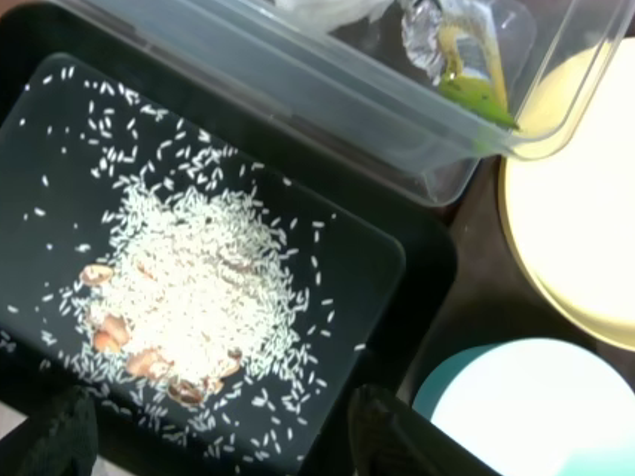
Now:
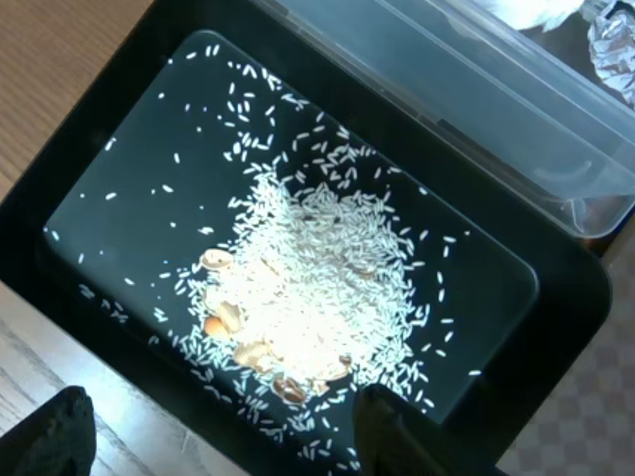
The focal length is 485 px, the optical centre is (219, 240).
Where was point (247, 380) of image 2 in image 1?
[143, 389]
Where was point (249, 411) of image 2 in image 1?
[149, 420]
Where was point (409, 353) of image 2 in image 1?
[296, 338]
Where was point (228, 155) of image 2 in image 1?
[95, 171]
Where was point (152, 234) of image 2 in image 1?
[29, 258]
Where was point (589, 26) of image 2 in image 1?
[403, 13]
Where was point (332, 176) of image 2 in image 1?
[199, 179]
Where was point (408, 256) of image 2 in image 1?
[281, 246]
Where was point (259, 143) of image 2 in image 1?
[124, 156]
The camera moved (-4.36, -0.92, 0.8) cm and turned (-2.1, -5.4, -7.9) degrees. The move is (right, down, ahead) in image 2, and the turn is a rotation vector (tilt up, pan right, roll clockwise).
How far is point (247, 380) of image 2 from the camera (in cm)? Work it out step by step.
In image 1: (143, 389)
Lens distortion: small
Corrected for the turn = (143, 389) rotated by (2.1, 5.4, 7.9) degrees = (172, 360)
Shift in x = 172 - 247 = -75 px
Pixels from centre = 172 - 219 = -47 px
Depth = (focal length * move right - pixels from centre * move ahead) / shift = (485 * (-4.36) - (-47) * 0.8) / (-75) = (-2114.6 - (-37.6)) / (-75) = -2077 / (-75) = 27.7 cm
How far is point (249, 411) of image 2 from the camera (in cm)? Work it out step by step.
In image 1: (149, 420)
Lens distortion: small
Corrected for the turn = (149, 420) rotated by (2.1, 5.4, 7.9) degrees = (173, 390)
Shift in x = 173 - 249 = -76 px
Pixels from centre = 173 - 219 = -46 px
Depth = (focal length * move right - pixels from centre * move ahead) / shift = (485 * (-4.36) - (-46) * 0.8) / (-76) = (-2114.6 - (-36.8)) / (-76) = -2077.8 / (-76) = 27.3 cm
